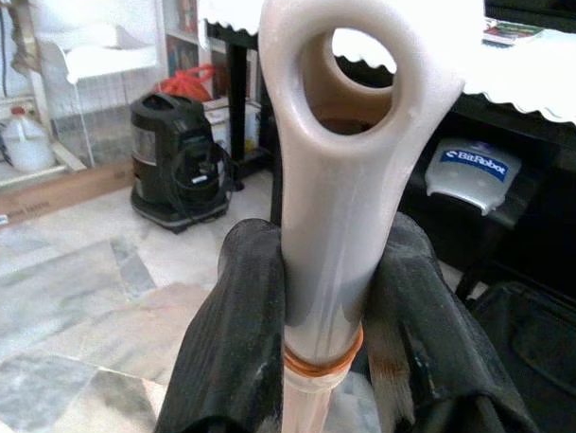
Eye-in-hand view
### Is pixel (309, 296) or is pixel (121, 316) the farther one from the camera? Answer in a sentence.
Of pixel (309, 296) and pixel (121, 316), the more remote from the camera is pixel (121, 316).

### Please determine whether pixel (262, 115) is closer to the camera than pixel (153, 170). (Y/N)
N

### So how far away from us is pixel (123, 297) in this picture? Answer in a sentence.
The camera sees pixel (123, 297) at a depth of 1.071 metres.

